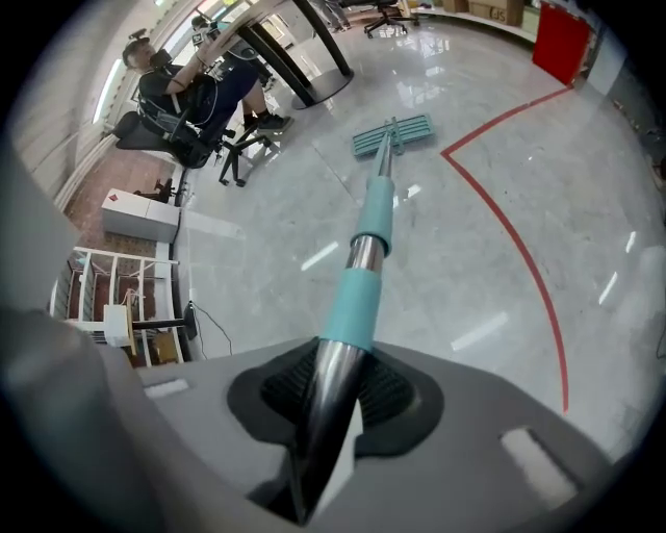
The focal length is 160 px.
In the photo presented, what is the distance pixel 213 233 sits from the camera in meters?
1.133

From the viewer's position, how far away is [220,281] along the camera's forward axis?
100.1 cm

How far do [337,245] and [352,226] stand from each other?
8.9cm

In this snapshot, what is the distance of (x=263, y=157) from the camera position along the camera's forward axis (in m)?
0.908

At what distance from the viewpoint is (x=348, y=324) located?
89mm

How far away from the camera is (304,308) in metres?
0.637

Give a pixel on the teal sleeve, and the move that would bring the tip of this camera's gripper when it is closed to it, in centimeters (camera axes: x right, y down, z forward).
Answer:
(352, 301), offset (1.6, -3.1, -1.3)

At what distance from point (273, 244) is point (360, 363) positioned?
771mm

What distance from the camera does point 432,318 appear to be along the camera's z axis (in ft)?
1.401

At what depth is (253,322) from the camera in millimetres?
787

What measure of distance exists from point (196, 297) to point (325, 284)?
154.4cm

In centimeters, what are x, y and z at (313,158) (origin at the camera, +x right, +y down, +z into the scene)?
(-12.2, -53.4, 69.2)

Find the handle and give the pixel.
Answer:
(372,214)

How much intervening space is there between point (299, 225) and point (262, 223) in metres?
0.281

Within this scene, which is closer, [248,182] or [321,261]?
[321,261]

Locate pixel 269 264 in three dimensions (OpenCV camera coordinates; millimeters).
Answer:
(-350, -2, 755)

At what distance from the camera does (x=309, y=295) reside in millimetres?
630

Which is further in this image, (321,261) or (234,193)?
(234,193)

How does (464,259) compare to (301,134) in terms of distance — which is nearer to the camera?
(464,259)
